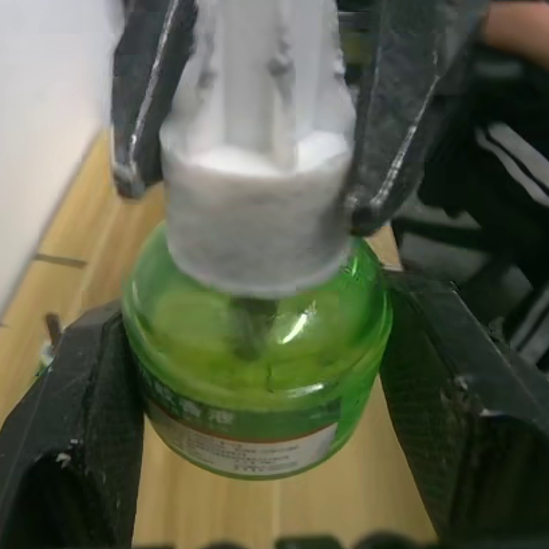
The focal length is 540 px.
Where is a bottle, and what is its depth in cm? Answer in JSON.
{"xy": [251, 363], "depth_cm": 6.9}
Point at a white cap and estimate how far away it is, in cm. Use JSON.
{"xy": [253, 202], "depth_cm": 5.8}
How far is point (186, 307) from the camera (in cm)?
7.1
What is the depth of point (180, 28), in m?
0.072
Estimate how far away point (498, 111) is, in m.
0.837
